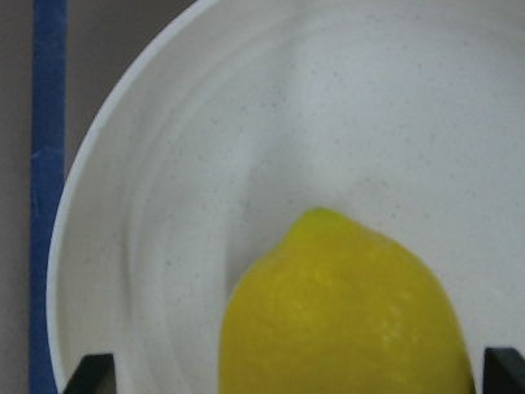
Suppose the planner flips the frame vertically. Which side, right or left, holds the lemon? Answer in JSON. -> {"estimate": "right"}
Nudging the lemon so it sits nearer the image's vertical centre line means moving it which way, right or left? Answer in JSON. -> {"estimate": "left"}
